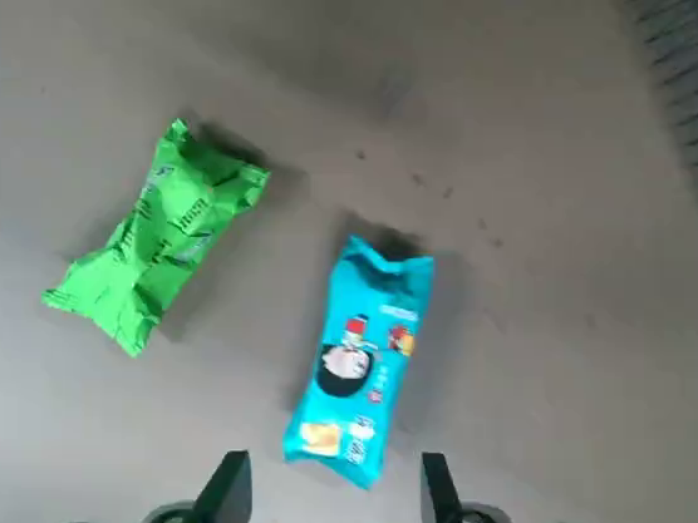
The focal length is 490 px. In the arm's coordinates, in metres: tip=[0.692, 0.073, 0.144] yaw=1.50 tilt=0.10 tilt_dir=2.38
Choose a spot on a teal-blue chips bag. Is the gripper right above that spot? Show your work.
Teal-blue chips bag: at (357, 363)
Spot straight below the gripper: (337, 397)
Error right in the picture ≈ 0.011 m
Error up in the picture ≈ 0.018 m
Picture right, in the arm's axes = (cos(yaw), sin(yaw)) = (cos(1.50), sin(1.50)) = (0.071, 0.997)
Picture up, in the arm's axes = (-sin(yaw), cos(yaw)) = (-0.997, 0.071)
Move = error right · picture right + error up · picture up = 0.011 · (0.071, 0.997) + 0.018 · (-0.997, 0.071) = (-0.017, 0.012) m
Target = tip + move = (0.692, 0.073) + (-0.017, 0.012) = (0.675, 0.085) m
Length of the move = √((-0.017)² + 0.012²) = 0.021 m
Lined up (within 0.02 m)? 0.021 ≥ 0.02, so no
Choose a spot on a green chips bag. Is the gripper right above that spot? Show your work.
Green chips bag: at (157, 267)
Spot straight below the gripper: (337, 397)
Error right in the picture ≈ -0.090 m
Error up in the picture ≈ 0.068 m
Picture right, in the arm's axes = (cos(yaw), sin(yaw)) = (cos(1.50), sin(1.50)) = (0.071, 0.997)
Picture up, in the arm's axes = (-sin(yaw), cos(yaw)) = (-0.997, 0.071)
Move = error right · picture right + error up · picture up = -0.090 · (0.071, 0.997) + 0.068 · (-0.997, 0.071) = (-0.074, -0.085) m
Target = tip + move = (0.692, 0.073) + (-0.074, -0.085) = (0.618, -0.012) m
Length of the move = √((-0.074)² + (-0.085)²) = 0.113 m
Lined up (within 0.02 m)? 0.113 ≥ 0.02, so no
